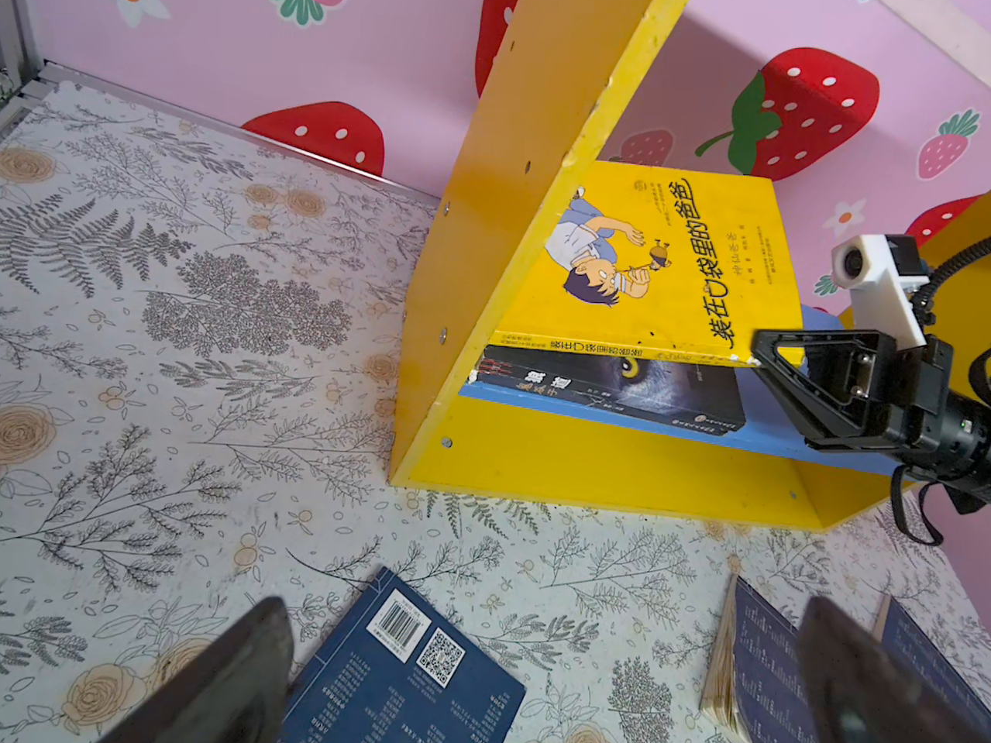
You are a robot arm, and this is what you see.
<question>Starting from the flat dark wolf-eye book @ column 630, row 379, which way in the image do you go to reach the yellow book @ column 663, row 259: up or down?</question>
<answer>up</answer>
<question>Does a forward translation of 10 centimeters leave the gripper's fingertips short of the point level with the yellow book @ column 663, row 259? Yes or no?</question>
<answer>Yes.</answer>
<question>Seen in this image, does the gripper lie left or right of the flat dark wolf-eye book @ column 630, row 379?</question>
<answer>left</answer>
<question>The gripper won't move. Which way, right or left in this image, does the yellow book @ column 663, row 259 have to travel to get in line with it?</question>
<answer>left</answer>
